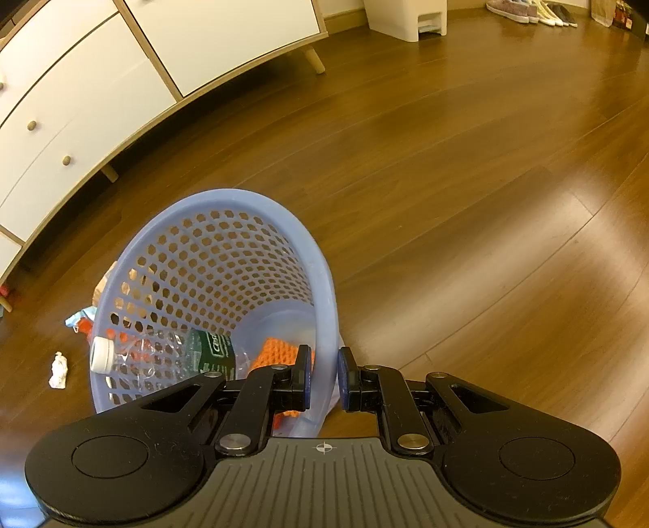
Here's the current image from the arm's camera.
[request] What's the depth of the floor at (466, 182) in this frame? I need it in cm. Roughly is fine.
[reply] 44
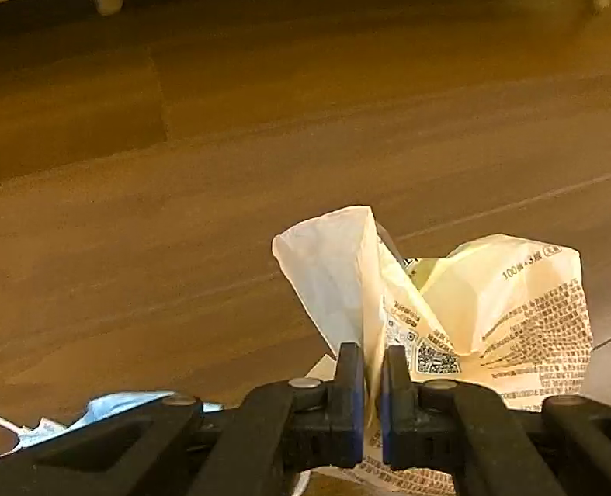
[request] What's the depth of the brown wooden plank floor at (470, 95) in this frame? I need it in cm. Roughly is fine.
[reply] 52
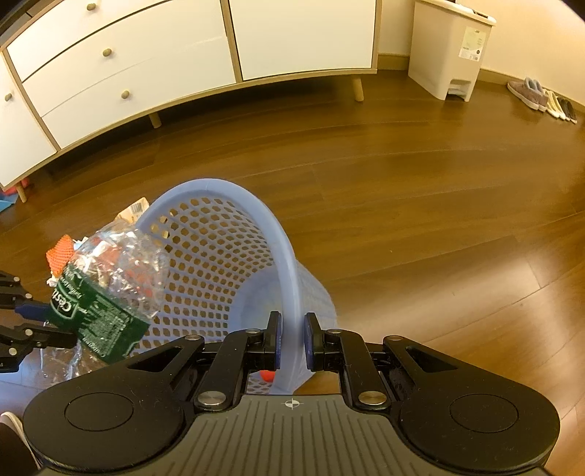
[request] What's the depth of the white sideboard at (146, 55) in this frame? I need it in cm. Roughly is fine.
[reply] 54
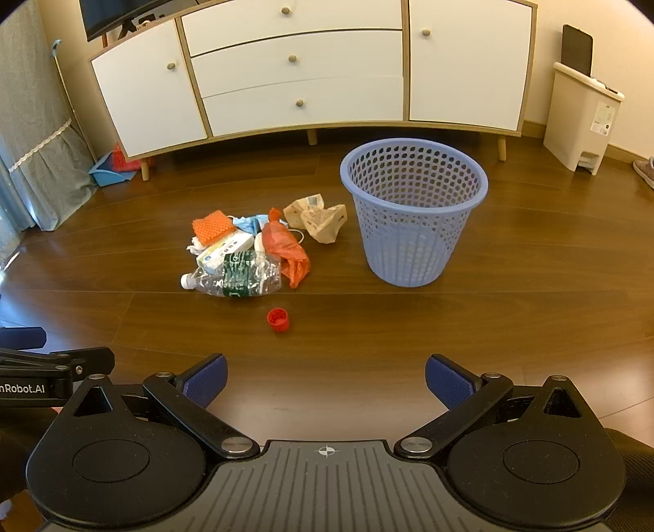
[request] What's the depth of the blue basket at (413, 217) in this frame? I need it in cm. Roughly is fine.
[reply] 37
